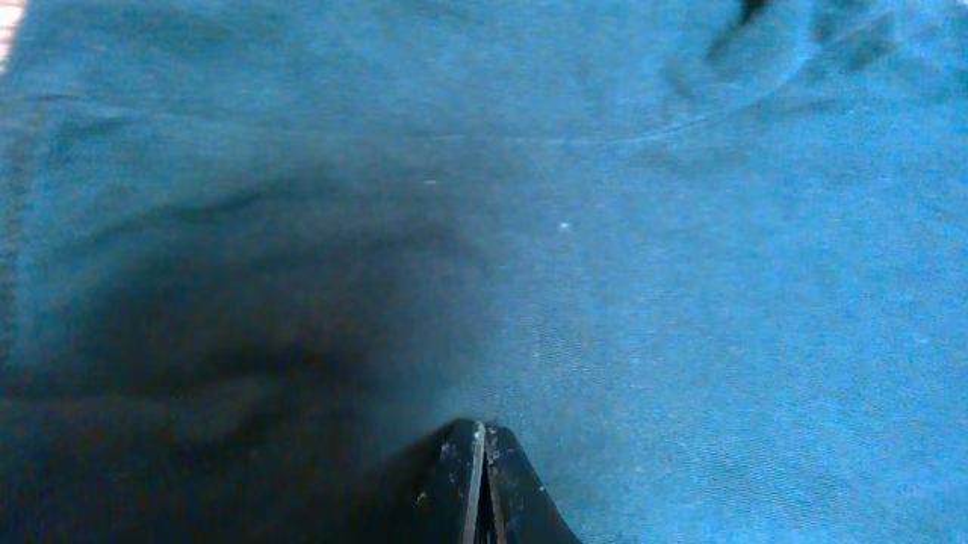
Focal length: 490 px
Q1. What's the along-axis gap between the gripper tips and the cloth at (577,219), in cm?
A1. 3.1 cm

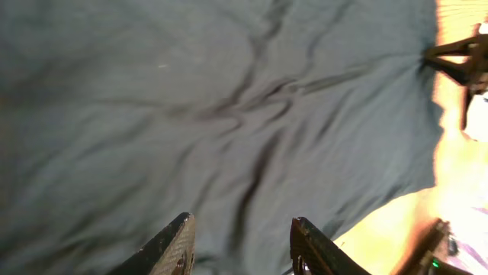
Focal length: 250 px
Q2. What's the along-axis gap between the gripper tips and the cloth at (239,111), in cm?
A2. 13.5 cm

